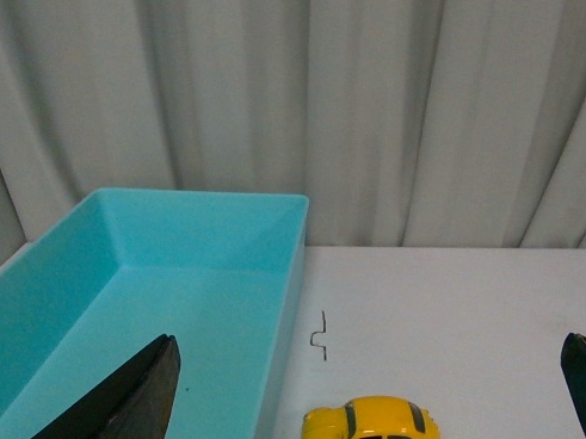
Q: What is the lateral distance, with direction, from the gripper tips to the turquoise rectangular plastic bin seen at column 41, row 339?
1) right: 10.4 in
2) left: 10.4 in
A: 2)
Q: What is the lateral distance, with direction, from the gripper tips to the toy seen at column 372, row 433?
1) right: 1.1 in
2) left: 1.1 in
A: 1)
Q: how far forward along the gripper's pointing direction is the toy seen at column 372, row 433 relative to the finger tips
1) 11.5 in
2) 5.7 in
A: 2)
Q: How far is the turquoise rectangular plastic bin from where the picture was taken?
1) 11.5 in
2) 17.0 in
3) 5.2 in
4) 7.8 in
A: 2)
